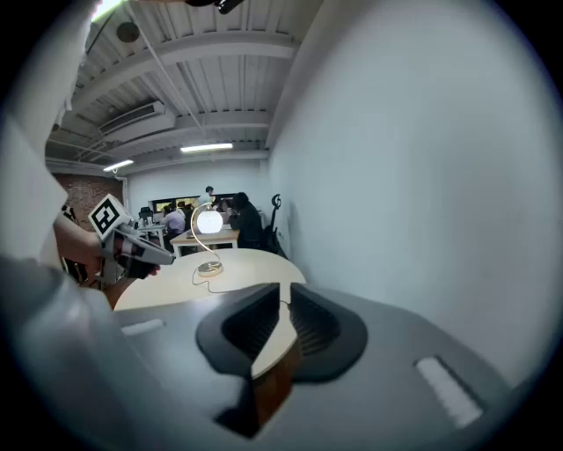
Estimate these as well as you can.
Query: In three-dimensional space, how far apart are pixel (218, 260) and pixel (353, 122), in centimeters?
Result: Just about 120 centimeters.
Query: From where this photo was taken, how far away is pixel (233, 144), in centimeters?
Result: 349 centimeters.
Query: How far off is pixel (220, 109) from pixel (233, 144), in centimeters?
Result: Somewhere around 149 centimeters.
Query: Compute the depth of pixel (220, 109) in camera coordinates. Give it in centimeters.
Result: About 202 centimeters.
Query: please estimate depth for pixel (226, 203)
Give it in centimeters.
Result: 228 centimeters or so.
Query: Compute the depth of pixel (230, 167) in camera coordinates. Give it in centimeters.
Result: I'd estimate 370 centimeters.
